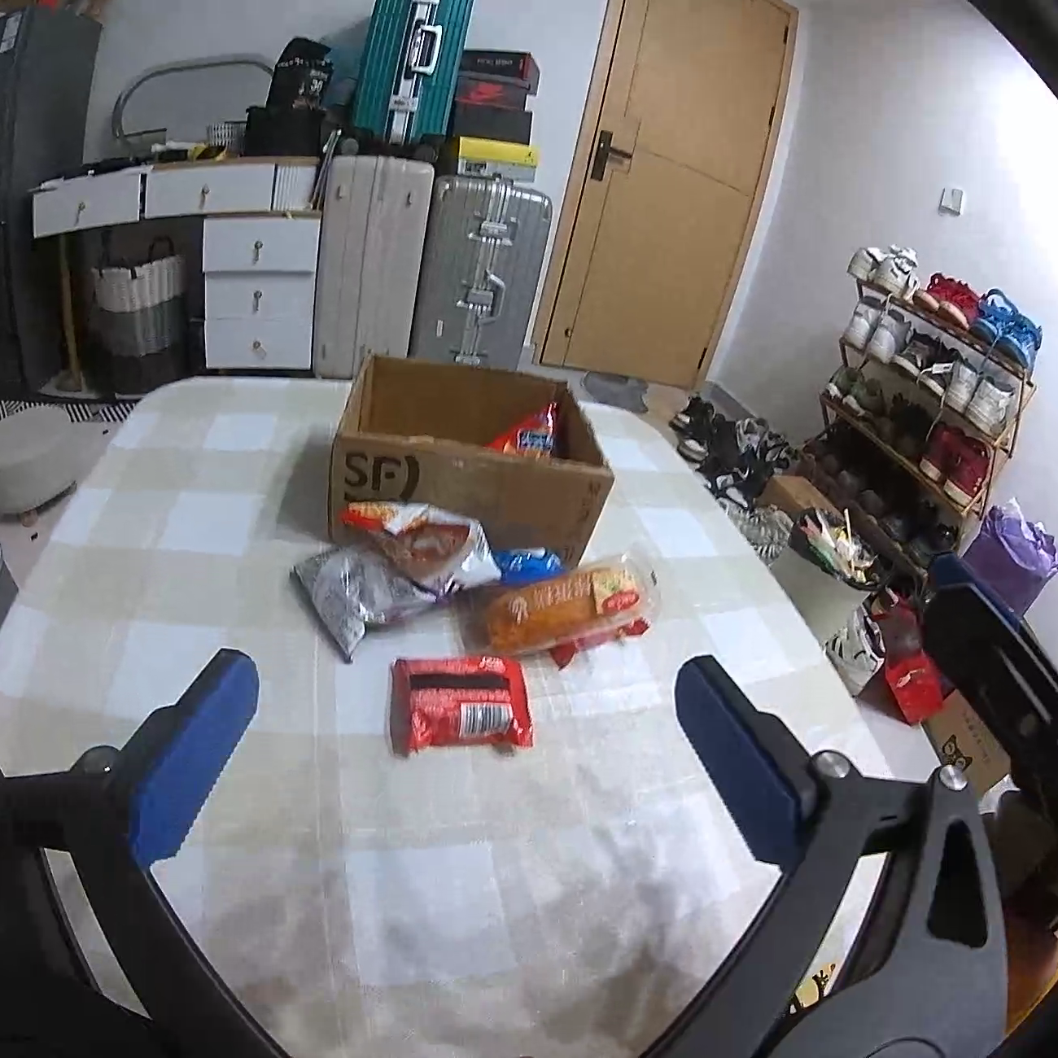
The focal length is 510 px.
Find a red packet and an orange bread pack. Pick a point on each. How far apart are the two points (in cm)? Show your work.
Red packet: pixel (461, 705), depth ≈ 33.2 cm
Orange bread pack: pixel (562, 603), depth ≈ 37.7 cm
Gap in the image plane ≈ 10.0 cm
Depth gap = 37.7 - 33.2 = 4.5 cm
Distance = √(gap in the image plane² + depth gap²) = √(10.0² + 4.5²) = 11.0 cm
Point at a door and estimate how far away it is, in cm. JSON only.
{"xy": [668, 188], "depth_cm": 214.0}
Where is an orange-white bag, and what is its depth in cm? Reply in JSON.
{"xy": [424, 538], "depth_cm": 38.8}
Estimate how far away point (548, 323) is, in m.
2.560
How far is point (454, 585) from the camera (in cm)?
38.8
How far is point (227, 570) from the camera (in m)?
0.412
